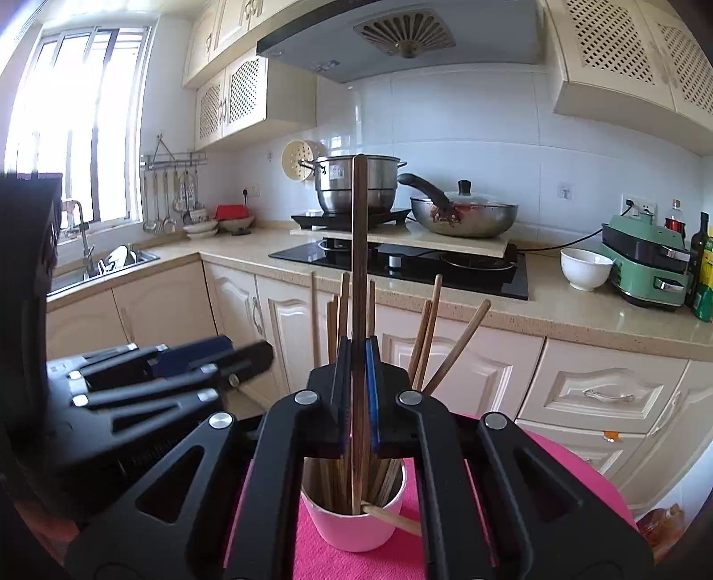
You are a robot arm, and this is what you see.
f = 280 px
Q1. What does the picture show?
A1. A black gripper holds a chopstick above a cup of chopsticks on a pink cloth, in a kitchen with cream cabinets, a stove, pots and a sink.

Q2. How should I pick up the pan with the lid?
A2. By its long black handle, keeping it level.

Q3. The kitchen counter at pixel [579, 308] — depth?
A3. Roughly 41.5 cm from the viewpoint.

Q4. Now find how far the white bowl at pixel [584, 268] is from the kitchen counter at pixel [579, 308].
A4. I get 11.3 cm.

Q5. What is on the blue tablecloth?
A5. The cloth is bright pink, not blue, and a cup full of chopsticks stands on it.

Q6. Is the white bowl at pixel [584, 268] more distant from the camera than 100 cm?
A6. No

